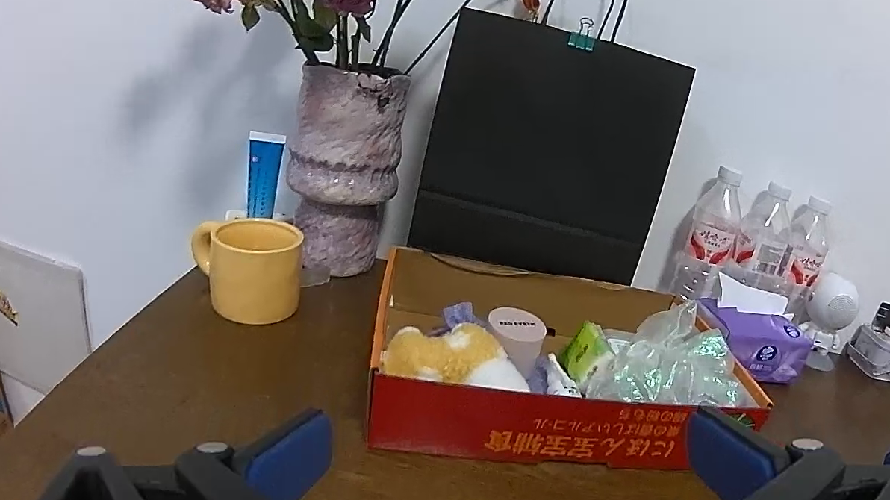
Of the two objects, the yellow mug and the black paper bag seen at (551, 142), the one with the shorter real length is the yellow mug.
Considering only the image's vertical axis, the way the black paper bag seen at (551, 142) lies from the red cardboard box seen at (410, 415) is up.
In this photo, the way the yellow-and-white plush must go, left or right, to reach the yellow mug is left.
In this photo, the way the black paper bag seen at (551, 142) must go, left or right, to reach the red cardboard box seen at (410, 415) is left.
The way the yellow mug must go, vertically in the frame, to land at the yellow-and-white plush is down.
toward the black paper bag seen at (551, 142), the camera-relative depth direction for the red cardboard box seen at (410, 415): farther
